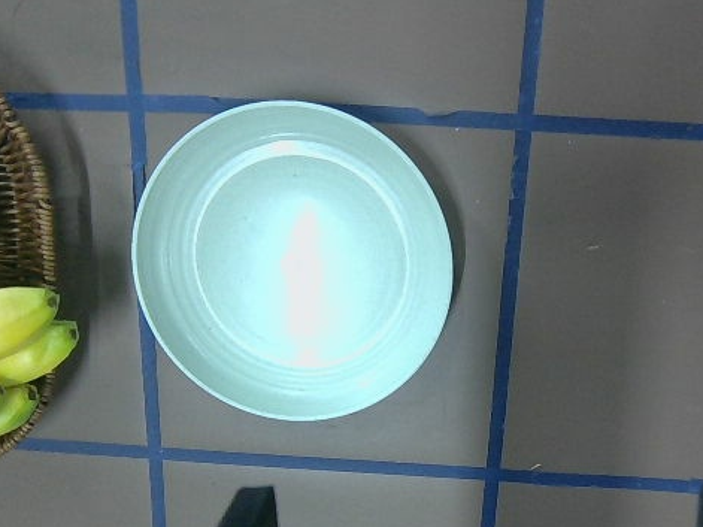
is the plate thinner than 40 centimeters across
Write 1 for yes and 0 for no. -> 1
